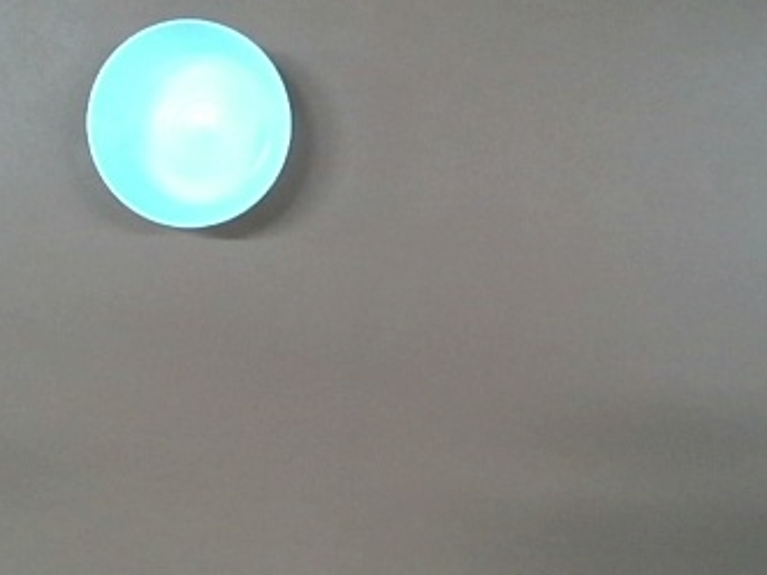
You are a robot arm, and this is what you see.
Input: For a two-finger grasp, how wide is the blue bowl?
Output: 122 mm
